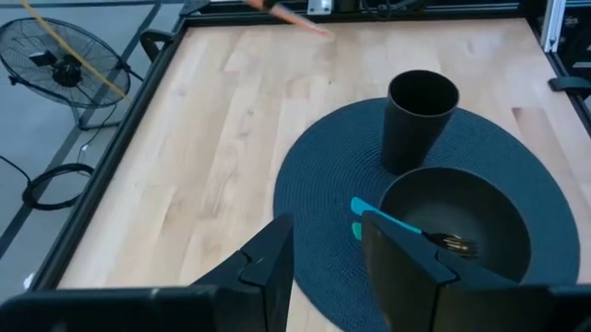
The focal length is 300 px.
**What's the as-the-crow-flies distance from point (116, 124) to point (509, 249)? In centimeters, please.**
Estimated: 201.9 cm.

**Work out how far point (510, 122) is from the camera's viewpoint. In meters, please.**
About 0.464 m from the camera.

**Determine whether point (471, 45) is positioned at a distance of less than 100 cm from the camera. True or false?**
True.

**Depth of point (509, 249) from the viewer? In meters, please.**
0.308 m.

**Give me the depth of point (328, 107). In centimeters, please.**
51.6 cm, roughly.

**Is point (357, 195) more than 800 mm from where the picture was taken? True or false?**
False.

